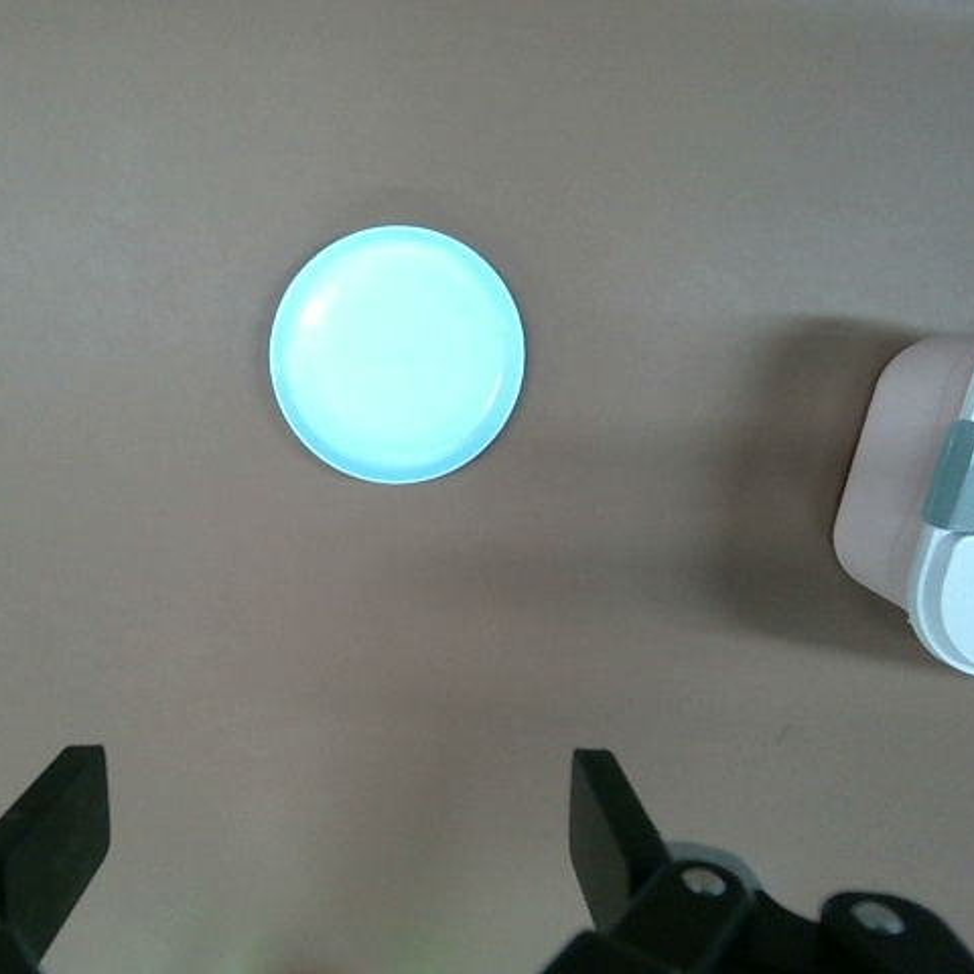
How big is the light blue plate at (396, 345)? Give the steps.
True size ≈ 18.6 cm
Opposite edges: (307, 445), (488, 264)
Size in pixels = √((488 − 307)² + (445 − 264)²) = 256 px
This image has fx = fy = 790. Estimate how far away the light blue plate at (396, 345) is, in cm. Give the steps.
Depth = focal length × true size / size in pixels = 790 × 18.6 / 256 = 57.4 cm
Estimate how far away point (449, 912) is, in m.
0.679
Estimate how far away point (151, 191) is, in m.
0.567
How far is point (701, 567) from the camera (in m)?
0.627
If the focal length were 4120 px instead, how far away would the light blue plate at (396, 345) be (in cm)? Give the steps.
Depth = focal length × true size / size in pixels = 4120 × 18.6 / 256 = 299.3 cm
